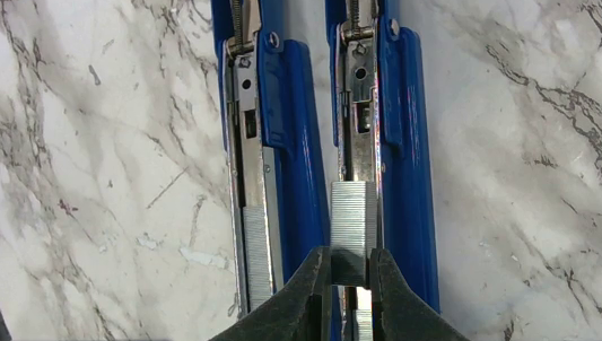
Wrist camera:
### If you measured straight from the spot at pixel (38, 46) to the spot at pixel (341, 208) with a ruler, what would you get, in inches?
8.9 inches

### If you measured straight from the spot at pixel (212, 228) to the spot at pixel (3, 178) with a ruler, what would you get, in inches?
5.8 inches

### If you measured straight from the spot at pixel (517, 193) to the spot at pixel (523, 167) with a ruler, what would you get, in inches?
0.4 inches

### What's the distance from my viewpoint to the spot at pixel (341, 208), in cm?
15.1 centimeters

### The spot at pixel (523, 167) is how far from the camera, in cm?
16.9 centimeters

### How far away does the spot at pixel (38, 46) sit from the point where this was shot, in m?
0.295 meters

